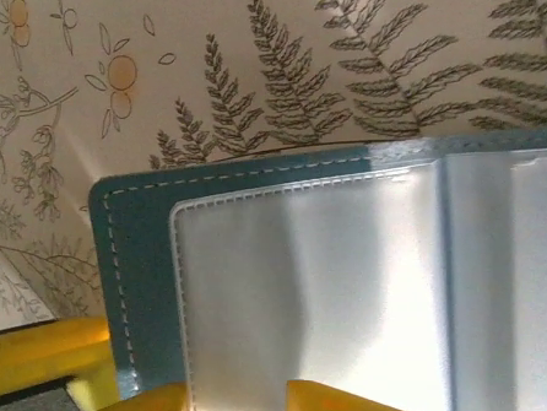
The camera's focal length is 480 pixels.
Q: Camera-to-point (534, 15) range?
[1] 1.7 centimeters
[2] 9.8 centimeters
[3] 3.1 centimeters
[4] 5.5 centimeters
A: [2]
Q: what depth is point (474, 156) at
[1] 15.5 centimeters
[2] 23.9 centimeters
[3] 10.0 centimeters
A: [3]
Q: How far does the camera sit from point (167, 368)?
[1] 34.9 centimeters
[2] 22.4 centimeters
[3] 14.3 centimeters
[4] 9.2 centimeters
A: [4]
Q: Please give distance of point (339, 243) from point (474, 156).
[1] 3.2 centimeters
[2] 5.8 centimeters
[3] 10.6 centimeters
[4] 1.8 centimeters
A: [1]
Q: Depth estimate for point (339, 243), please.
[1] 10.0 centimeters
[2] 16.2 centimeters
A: [1]
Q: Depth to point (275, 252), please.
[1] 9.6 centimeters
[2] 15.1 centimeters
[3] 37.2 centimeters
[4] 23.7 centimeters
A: [1]
